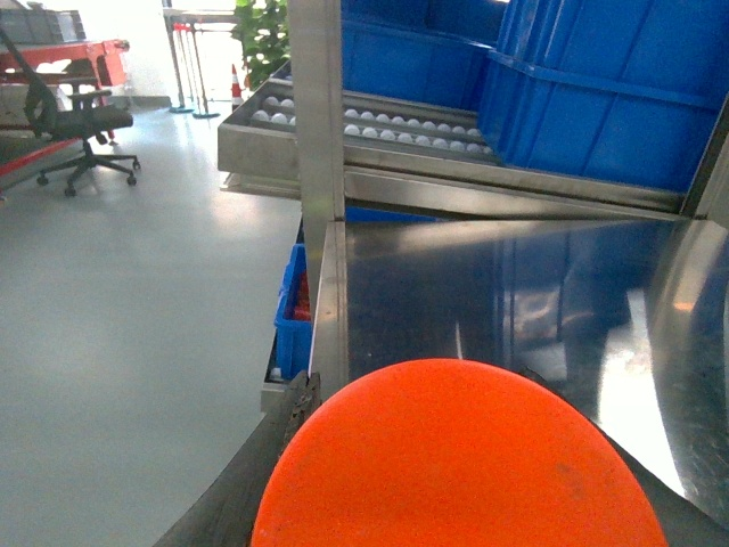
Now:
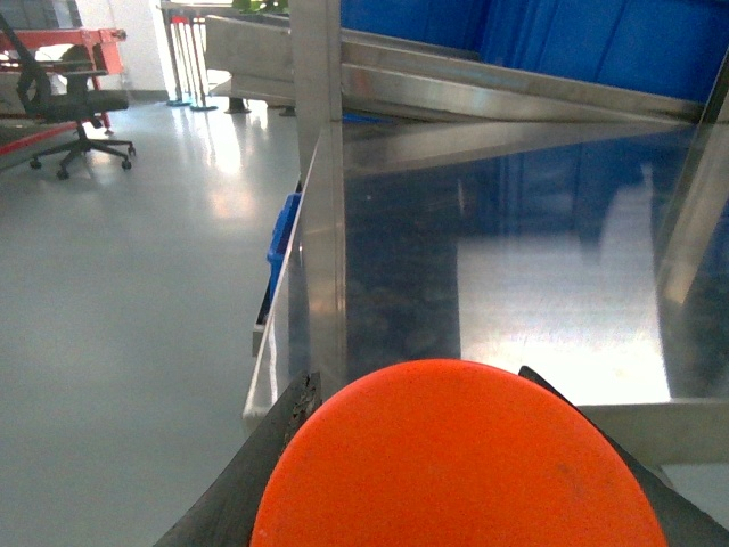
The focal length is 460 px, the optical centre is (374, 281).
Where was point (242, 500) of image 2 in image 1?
on the gripper
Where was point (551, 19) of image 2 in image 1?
[542, 119]
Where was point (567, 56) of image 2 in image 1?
[557, 149]
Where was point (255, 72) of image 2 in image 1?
[263, 172]
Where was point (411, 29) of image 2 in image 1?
[411, 89]
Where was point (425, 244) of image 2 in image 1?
hidden
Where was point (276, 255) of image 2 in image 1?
[283, 321]
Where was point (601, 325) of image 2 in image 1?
hidden
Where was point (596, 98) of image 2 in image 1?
[583, 192]
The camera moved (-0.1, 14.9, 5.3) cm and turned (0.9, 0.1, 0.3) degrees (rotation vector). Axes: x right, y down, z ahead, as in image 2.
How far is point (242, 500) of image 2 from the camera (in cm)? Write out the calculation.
Match in image 1: it moves with the camera, so can't triangulate
Depth by eye ≈ 6.4 cm
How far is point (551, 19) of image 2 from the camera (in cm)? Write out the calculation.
Match in image 1: (542, 119)
Lens distortion: small
With the camera's turn undone = (542, 119) rotated by (-0.9, -0.1, -0.3) degrees = (539, 126)
Shift in y = 126 − 19 = 107 px
Pixels from centre = 126 − 281 = -155 px
Depth = (focal length × move down − pixels from centre × move ahead) ÷ shift = (460 × 14.9 − (-155) × 5.3) ÷ 107 = (6854 − (-821.5)) ÷ 107 = 7675.5 ÷ 107 = 71.7 cm
